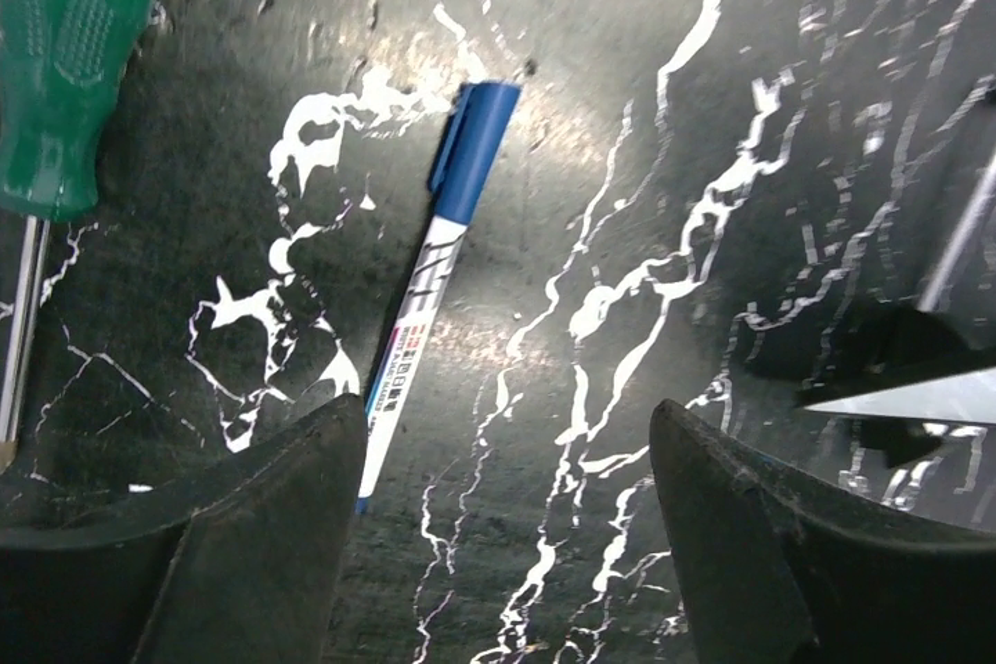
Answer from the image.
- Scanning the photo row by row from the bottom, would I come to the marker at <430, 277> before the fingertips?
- No.
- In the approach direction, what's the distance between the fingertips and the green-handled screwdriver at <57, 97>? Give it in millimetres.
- About 37 mm.
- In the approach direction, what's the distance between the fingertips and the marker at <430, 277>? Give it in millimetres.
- About 46 mm.
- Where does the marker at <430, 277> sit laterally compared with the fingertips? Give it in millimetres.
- Left: 23 mm.
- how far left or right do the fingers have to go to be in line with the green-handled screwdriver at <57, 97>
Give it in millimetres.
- Left: 95 mm.
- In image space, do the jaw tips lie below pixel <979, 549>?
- No.
